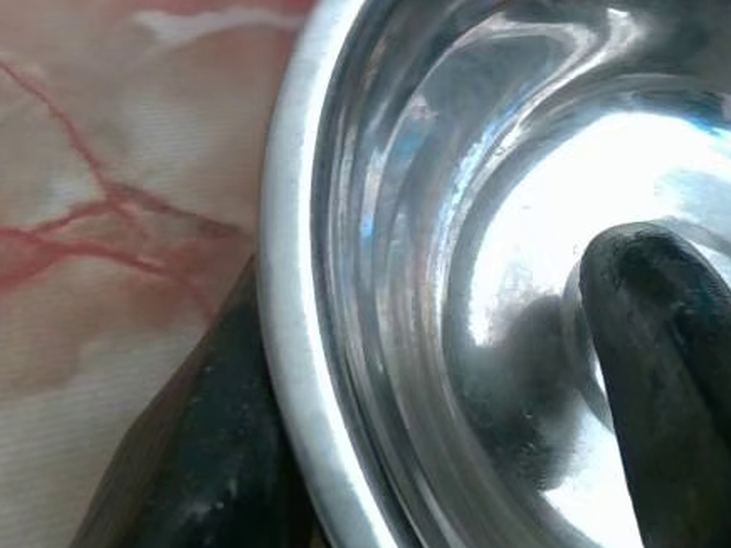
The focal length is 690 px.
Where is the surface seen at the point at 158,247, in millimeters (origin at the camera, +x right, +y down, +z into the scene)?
(-37, -5, 126)

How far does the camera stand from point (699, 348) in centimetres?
6.9

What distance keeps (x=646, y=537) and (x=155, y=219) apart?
0.315 feet

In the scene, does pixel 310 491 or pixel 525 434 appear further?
pixel 525 434

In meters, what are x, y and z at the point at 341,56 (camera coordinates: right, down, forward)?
(-0.003, -0.025, 0.078)

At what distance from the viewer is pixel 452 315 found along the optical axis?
0.364 feet

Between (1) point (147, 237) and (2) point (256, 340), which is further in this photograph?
(1) point (147, 237)

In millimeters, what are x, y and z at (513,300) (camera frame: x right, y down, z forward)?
(25, 5, 116)

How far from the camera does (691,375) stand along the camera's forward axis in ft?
0.223

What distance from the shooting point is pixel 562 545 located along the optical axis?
101mm

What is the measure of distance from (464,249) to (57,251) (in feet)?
0.232

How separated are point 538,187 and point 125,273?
0.075m

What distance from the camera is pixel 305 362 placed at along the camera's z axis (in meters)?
0.063

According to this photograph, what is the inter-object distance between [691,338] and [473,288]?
0.153ft

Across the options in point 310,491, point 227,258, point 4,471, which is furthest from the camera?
point 227,258

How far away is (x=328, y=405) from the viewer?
61 mm

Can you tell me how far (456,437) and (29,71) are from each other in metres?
0.114

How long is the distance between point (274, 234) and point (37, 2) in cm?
12.2

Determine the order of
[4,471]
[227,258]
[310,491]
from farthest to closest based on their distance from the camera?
[227,258], [4,471], [310,491]

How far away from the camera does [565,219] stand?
124 mm

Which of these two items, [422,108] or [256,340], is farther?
[422,108]

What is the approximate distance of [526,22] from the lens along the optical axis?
0.385 feet

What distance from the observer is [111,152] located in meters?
0.136
